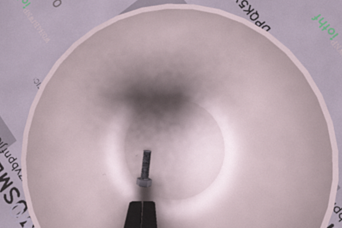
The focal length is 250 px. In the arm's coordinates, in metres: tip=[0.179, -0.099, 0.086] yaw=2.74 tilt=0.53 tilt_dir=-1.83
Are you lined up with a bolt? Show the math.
Bolt: pixel (145, 170)
Going straight down, the gripper lands at: (150, 186)
Offset right in the image ≈ -0.003 m
Offset up in the image ≈ 0.010 m
Image right, in the arm's axes = (cos(yaw), sin(yaw)) = (cos(2.74), sin(2.74)) = (-0.920, 0.391)
Image up, in the arm's axes = (-sin(yaw), cos(yaw)) = (-0.391, -0.920)
Move = offset right · image right + offset up · image up = -0.003 · (-0.920, 0.391) + 0.010 · (-0.391, -0.920) = (-0.001, -0.010) m
Goal = tip + move = (0.179, -0.099) + (-0.001, -0.010) = (0.178, -0.109) m
Length of the move = √((-0.001)² + (-0.010)²) = 0.010 m
Lined up (within 0.02 m)? 0.010 < 0.02, so yes
